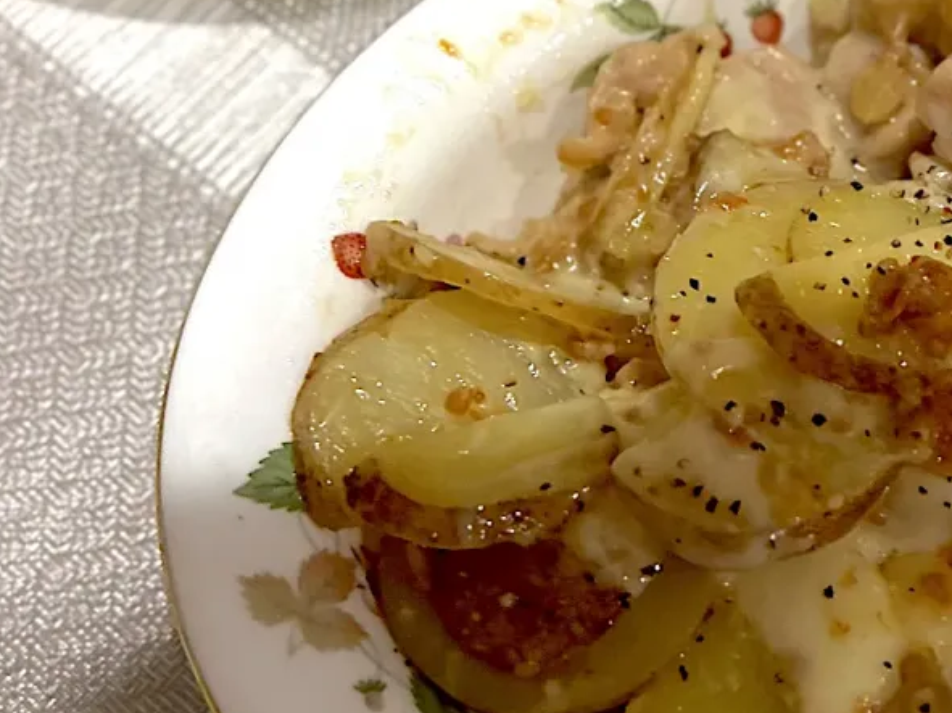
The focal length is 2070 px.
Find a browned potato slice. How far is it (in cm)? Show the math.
Pixel: (575, 671)
Edge pixels: (393, 639), (683, 647)
Size in pixels = √((683 − 393)² + (647 − 639)²) = 290 px
Actual size ≈ 4.6 cm
Depth = focal length × actual size ÷ size in pixels = 2070 × 4.6 ÷ 290 = 32.8 cm
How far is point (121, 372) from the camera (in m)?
0.42
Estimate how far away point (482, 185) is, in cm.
39.4
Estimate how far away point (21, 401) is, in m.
0.41
